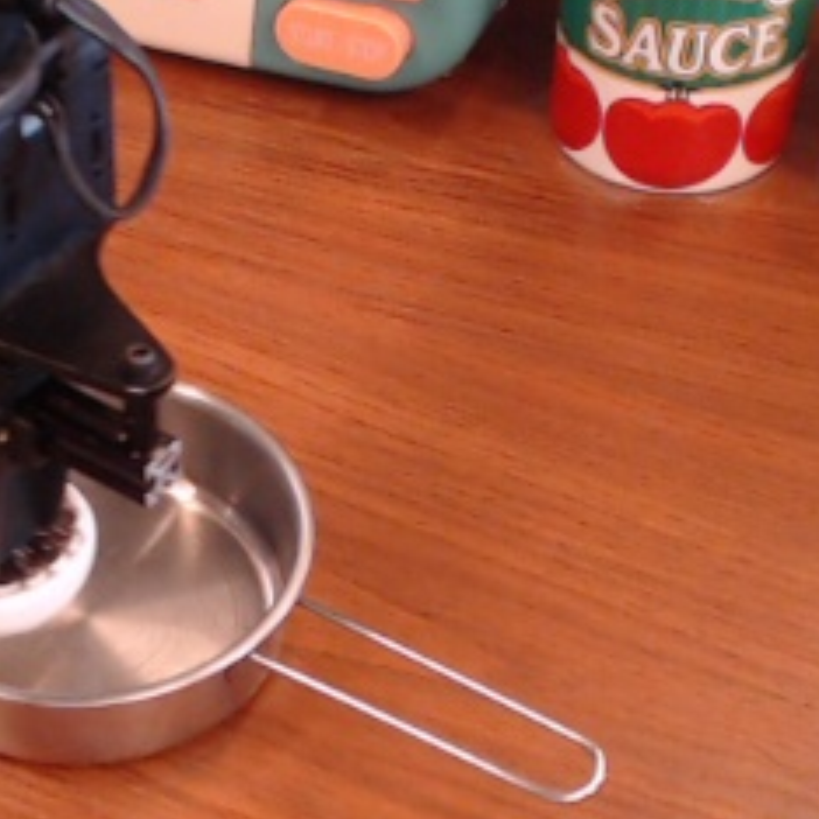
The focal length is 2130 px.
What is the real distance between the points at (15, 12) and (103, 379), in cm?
6.3
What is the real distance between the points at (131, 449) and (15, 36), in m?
0.074
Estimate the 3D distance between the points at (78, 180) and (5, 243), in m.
0.020
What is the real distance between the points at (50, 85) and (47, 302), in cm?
3.9
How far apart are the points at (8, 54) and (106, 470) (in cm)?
7.6
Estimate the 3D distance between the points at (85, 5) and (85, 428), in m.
0.075
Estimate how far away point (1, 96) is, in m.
0.350
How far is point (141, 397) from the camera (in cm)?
37.3
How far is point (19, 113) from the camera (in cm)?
36.5
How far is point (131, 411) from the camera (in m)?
0.375
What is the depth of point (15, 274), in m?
0.385
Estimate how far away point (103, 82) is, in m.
0.381
